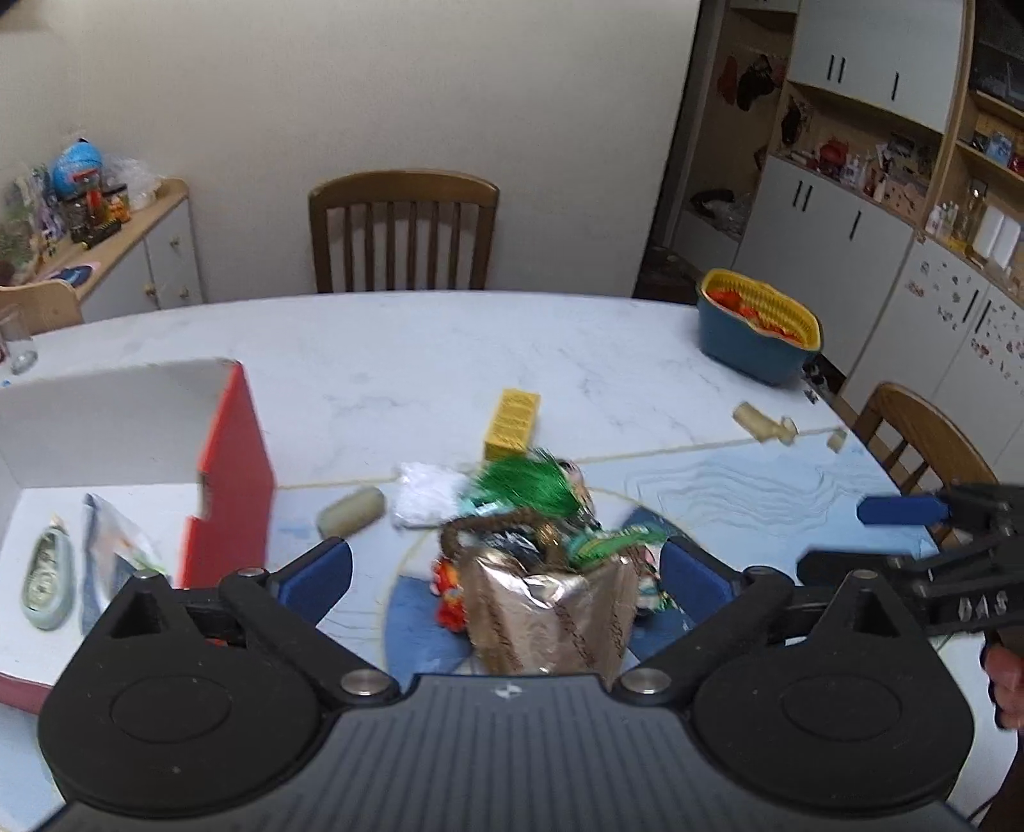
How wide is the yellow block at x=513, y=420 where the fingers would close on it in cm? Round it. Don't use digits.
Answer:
three centimetres
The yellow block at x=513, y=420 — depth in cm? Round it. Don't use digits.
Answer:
thirty-seven centimetres
